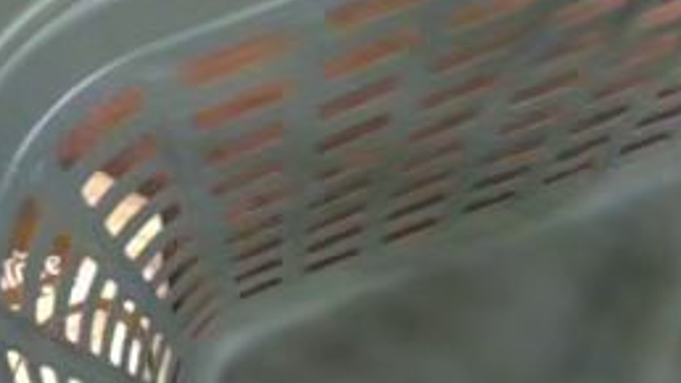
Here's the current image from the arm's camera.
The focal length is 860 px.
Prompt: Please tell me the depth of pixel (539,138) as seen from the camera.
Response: 344 mm.

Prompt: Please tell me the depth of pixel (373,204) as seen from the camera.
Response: 332 mm.

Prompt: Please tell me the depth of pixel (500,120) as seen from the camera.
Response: 313 mm.

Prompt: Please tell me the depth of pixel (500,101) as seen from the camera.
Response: 298 mm.

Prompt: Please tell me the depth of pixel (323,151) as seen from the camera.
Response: 270 mm.

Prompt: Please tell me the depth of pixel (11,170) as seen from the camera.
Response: 167 mm.

